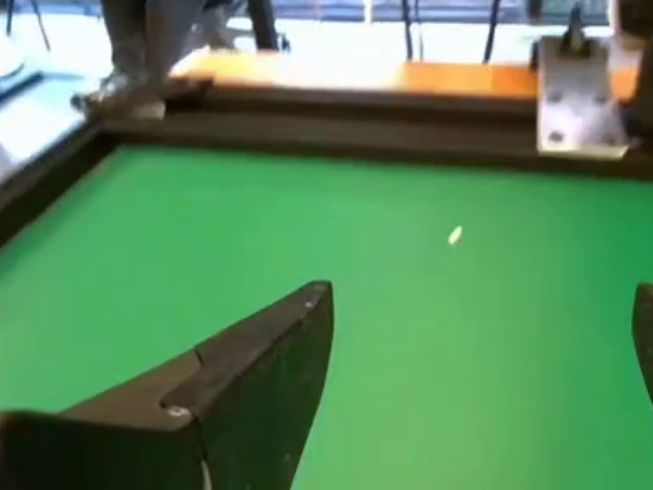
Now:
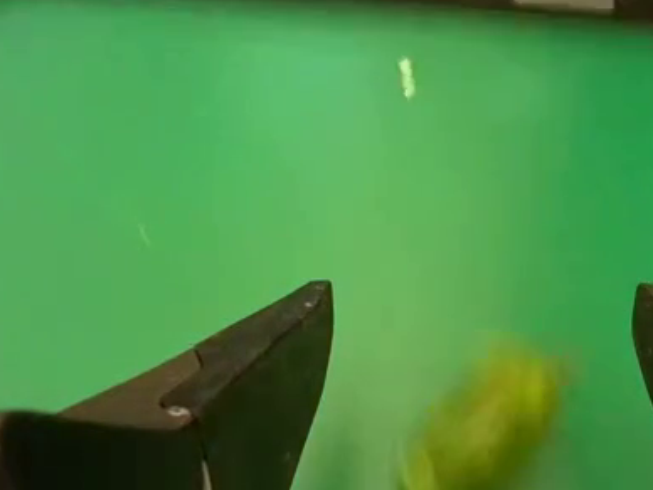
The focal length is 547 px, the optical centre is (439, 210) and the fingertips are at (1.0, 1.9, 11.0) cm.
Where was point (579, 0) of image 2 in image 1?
[594, 148]
